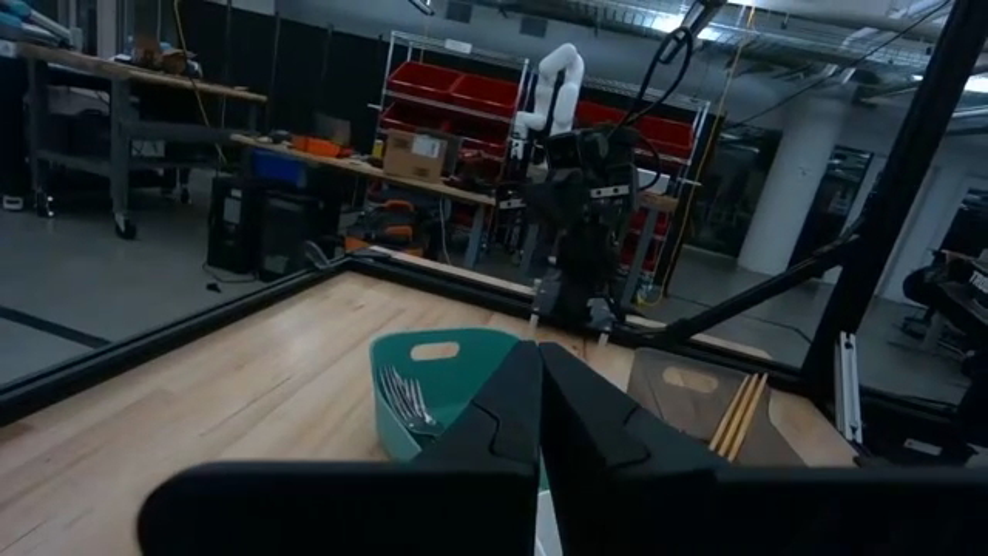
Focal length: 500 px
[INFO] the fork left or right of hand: Left
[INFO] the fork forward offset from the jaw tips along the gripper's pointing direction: 269 mm
